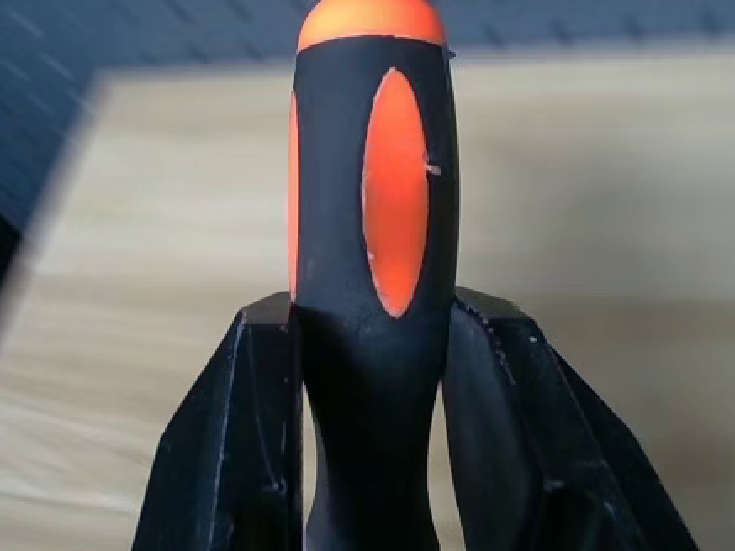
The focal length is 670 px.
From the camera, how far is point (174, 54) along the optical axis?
0.945 ft

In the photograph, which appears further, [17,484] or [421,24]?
[17,484]

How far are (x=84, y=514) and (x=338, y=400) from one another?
140 millimetres

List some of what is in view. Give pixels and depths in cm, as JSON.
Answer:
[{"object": "long screwdriver", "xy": [374, 187], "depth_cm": 8.9}]

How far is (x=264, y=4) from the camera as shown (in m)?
0.257

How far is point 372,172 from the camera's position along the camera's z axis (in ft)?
0.293

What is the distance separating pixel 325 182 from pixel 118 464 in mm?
150

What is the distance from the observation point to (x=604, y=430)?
0.075 metres

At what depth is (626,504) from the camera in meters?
0.067

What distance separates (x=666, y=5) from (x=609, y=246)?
0.093 m

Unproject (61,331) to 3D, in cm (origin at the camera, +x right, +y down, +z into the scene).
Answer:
(-11.0, 2.0, 23.1)

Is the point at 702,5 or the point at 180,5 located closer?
the point at 702,5

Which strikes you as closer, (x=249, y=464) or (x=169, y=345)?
(x=249, y=464)

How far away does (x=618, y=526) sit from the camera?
0.214 feet

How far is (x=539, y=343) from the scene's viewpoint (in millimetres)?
85

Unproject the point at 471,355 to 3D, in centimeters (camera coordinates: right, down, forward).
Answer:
(1.3, 1.0, 8.8)

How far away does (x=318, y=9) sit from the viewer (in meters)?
0.096
